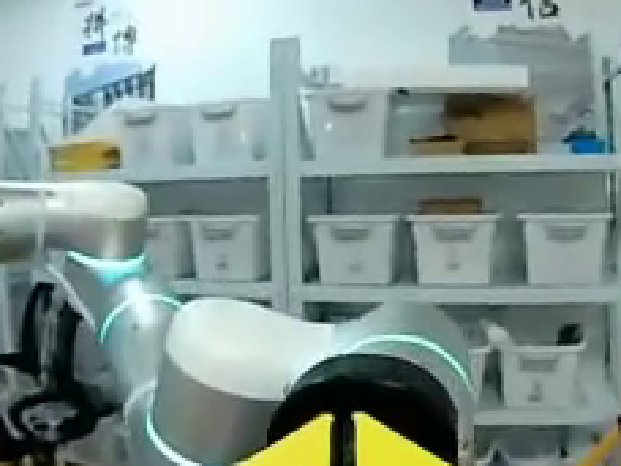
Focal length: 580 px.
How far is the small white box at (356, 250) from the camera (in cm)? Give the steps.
Actual size: about 25.0 cm
Edges: (317, 250), (393, 250)
Apparent size = 393 - 317 = 76 px
Distance from the camera = focal length * actual size / apparent size = 580 * 25.0 / 76 = 190.8 cm
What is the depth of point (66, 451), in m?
2.26
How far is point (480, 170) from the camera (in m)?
1.76
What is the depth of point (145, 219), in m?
0.68
